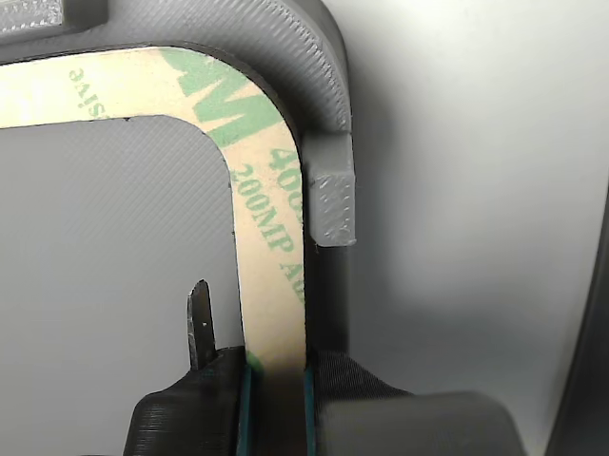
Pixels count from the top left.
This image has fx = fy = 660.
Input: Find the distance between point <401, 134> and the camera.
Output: 16.8 centimetres
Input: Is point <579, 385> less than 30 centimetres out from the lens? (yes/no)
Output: yes
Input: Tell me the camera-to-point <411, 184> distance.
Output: 17.5 centimetres
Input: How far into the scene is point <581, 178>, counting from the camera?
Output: 17.2 centimetres
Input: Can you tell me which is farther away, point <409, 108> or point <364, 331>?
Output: point <364, 331>
